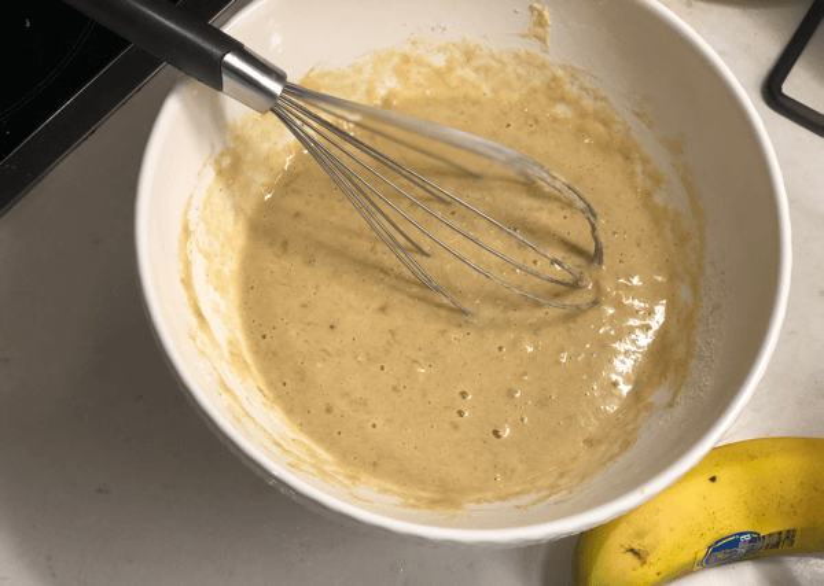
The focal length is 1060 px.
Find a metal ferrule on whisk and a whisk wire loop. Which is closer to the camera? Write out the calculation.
Metal ferrule on whisk: at (252, 80), depth ≈ 37.4 cm
Whisk wire loop: at (387, 227), depth ≈ 45.4 cm
Compare the depths: 37.4 < 45.4
Closer to the camera: metal ferrule on whisk
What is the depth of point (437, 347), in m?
0.430
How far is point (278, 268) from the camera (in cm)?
44.4
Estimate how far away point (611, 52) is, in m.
0.441
